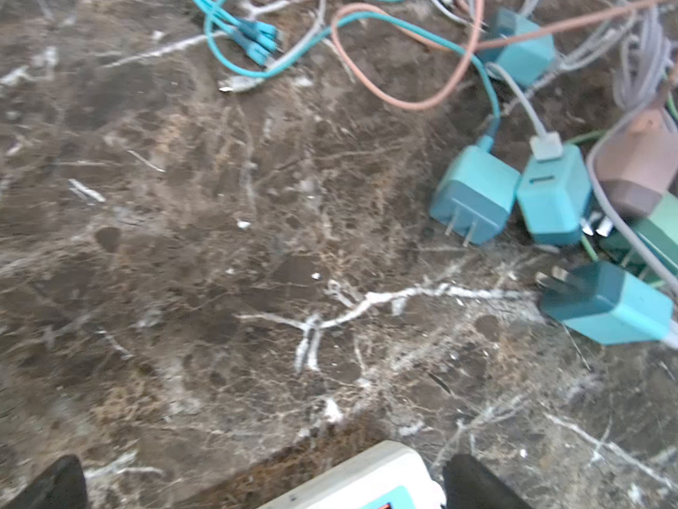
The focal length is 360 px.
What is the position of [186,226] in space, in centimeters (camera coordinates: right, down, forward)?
(-9.9, -1.7, 22.1)

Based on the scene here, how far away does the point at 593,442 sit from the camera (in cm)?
25.1

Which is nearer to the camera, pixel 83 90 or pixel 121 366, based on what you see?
pixel 121 366

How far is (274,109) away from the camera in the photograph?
10.43 inches

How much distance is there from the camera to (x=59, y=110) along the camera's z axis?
22.0cm

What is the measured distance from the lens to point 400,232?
0.261m

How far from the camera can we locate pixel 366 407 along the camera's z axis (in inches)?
8.62

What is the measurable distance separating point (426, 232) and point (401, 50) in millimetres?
144

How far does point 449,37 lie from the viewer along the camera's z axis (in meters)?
0.328

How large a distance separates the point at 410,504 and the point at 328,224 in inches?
6.03

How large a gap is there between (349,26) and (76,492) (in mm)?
329

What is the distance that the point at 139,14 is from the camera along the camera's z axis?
260mm

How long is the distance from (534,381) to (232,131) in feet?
0.816

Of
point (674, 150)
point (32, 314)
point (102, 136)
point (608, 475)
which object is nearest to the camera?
point (32, 314)

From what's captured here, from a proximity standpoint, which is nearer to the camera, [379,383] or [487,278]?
[379,383]

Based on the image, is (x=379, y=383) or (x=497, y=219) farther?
(x=497, y=219)

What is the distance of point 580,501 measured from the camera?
237 mm

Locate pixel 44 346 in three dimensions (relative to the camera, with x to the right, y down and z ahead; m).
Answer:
(-0.168, 0.049, 0.176)

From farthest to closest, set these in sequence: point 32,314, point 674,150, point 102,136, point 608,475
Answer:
point 674,150
point 608,475
point 102,136
point 32,314

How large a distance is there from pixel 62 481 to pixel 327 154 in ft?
0.760

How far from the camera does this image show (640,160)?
26.8 cm

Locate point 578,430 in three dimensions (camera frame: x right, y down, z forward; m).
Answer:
(0.140, 0.100, 0.251)

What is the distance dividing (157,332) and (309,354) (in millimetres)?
92
